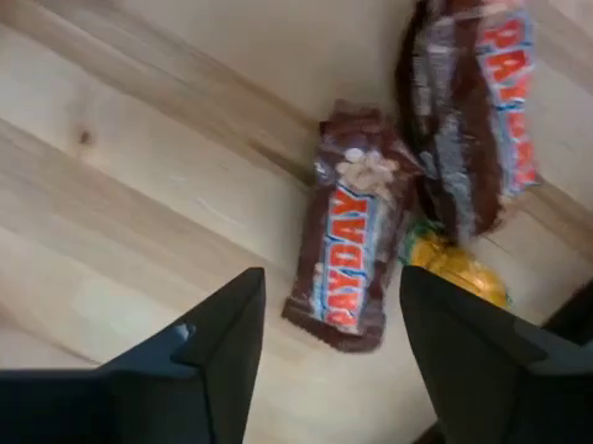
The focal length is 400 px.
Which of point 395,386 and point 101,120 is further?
point 395,386

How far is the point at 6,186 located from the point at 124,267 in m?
0.05

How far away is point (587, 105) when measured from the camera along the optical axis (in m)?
0.14

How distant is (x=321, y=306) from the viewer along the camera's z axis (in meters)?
0.14

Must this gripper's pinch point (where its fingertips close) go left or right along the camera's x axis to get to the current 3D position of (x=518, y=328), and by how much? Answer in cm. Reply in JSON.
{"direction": "right", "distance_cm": 2.6}

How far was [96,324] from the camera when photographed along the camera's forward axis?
18.5 cm

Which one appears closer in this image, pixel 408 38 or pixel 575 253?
pixel 408 38

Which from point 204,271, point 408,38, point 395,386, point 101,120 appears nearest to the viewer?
point 408,38

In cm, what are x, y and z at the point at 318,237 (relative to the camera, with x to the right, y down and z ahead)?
(0.7, 0.5, 13.6)

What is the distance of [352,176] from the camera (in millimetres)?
128

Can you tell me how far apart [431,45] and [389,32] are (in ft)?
0.07

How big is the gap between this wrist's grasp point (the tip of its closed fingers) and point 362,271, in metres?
0.03

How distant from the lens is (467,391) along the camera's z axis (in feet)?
0.24

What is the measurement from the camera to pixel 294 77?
0.14 m

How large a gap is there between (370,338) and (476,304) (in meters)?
0.08

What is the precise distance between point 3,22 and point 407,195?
144 mm

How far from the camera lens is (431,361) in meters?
0.09

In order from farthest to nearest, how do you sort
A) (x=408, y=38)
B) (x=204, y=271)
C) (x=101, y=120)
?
(x=204, y=271)
(x=101, y=120)
(x=408, y=38)

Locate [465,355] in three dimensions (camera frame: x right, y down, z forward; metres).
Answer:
(0.031, 0.025, 0.074)

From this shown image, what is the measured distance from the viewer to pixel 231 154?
0.488 ft

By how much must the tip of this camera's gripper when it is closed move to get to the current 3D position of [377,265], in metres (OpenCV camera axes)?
(0.015, -0.003, 0.029)

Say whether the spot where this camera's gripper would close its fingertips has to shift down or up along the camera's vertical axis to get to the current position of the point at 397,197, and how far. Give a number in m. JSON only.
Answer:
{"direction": "up", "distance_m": 0.026}

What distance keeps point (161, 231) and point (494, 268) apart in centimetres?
13.8

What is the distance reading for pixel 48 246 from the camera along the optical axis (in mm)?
168

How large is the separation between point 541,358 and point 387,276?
84 millimetres

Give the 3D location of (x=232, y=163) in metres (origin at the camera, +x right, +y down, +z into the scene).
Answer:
(-0.023, -0.022, 0.150)

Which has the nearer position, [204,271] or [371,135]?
[371,135]
